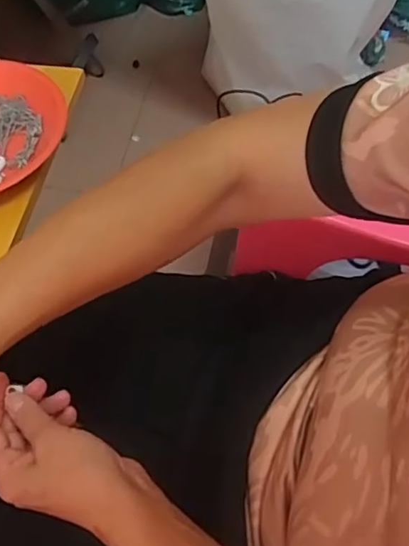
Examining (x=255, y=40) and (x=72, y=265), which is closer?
(x=72, y=265)

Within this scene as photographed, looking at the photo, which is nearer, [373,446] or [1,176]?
[373,446]

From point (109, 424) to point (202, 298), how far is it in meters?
0.138

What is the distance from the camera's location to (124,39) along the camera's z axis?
1.338m

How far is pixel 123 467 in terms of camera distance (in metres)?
0.360

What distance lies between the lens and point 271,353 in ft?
1.670

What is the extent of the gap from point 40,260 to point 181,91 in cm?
100.6

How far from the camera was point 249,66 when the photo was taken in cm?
99.6

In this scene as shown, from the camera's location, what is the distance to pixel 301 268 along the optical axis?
1.953 ft

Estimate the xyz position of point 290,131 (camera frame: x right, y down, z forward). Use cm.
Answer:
(5.0, -8.3, 33.2)

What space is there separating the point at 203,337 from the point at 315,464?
0.626ft

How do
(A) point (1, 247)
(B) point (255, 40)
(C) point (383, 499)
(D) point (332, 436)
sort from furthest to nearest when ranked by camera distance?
(B) point (255, 40) → (A) point (1, 247) → (D) point (332, 436) → (C) point (383, 499)

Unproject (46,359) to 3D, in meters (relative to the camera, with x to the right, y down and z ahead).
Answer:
(-0.139, 0.075, 0.493)

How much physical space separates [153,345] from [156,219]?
0.667 ft

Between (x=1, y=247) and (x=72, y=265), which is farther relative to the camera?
(x=1, y=247)

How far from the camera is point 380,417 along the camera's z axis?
331 mm

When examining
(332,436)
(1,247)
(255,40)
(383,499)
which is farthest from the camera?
(255,40)

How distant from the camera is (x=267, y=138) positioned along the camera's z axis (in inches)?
13.19

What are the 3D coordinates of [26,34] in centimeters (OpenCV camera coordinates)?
(-38.5, -51.6, 119.0)

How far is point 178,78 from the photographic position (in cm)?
129.1

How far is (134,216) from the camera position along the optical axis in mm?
333

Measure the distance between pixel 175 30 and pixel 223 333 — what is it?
1057mm

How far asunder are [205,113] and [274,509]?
102.6cm
